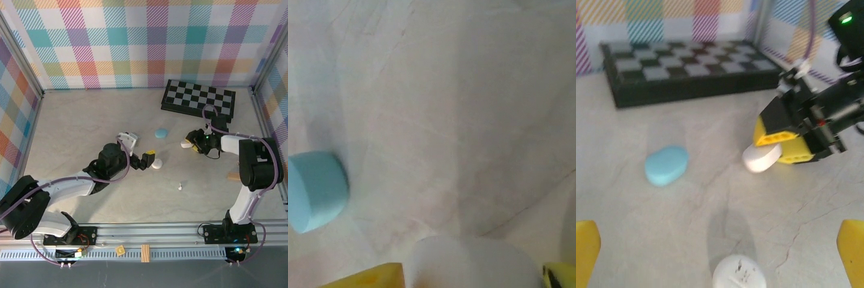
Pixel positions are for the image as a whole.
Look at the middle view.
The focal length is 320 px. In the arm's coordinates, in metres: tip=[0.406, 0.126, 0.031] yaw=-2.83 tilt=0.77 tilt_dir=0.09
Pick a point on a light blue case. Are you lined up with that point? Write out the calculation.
Light blue case: pixel (311, 191)
Where the gripper would land if it went straight down: (472, 279)
Error right in the picture ≈ -0.109 m
Error up in the picture ≈ -0.003 m
Picture right, in the arm's axes = (cos(yaw), sin(yaw)) = (cos(-2.83), sin(-2.83)) = (-0.952, -0.307)
Picture up, in the arm's axes = (-sin(yaw), cos(yaw)) = (0.307, -0.952)
Move = error right * picture right + error up * picture up = -0.109 * (-0.952, -0.307) + (-0.003) * (0.307, -0.952) = (0.103, 0.036) m
Goal = tip + move = (0.406, 0.126) + (0.103, 0.036) = (0.509, 0.162) m
Distance to move = sqrt(0.103^2 + 0.036^2) = 0.109 m
Lined up (within 0.02 m)? 0.109 >= 0.02, so no
